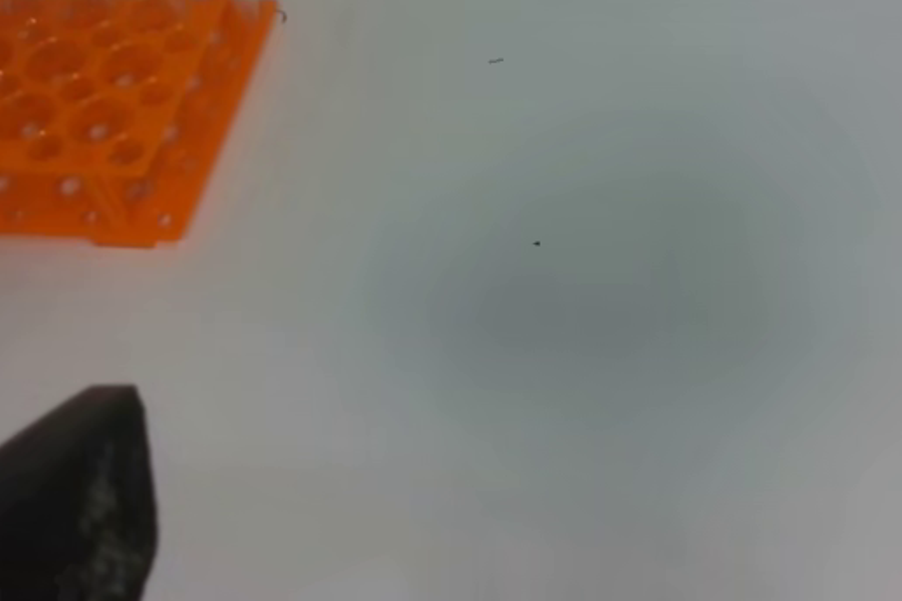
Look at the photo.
Question: What's the spacing between the jaw tips and the orange test tube rack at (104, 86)?
A: 28 centimetres
B: 42 centimetres
Answer: B

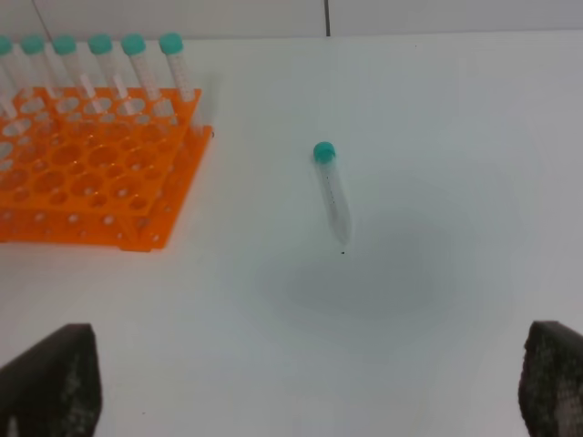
Question: What's the spacing between the jaw tips and the teal-green cap at (324, 152)?
A: 45 centimetres
B: 74 centimetres
Answer: A

